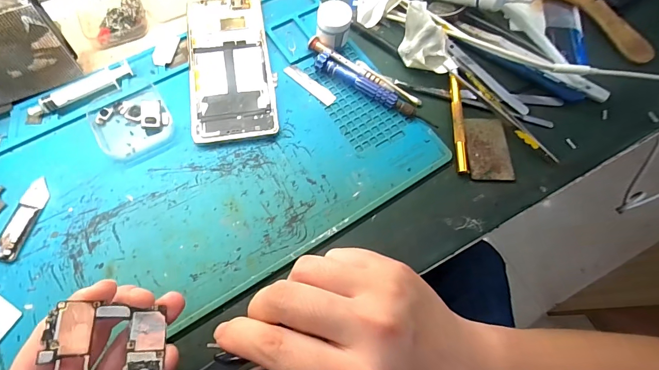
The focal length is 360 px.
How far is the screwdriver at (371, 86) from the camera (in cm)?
33.8
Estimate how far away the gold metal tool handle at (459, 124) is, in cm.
32.6
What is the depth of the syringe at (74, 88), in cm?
33.1
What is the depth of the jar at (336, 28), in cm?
34.9
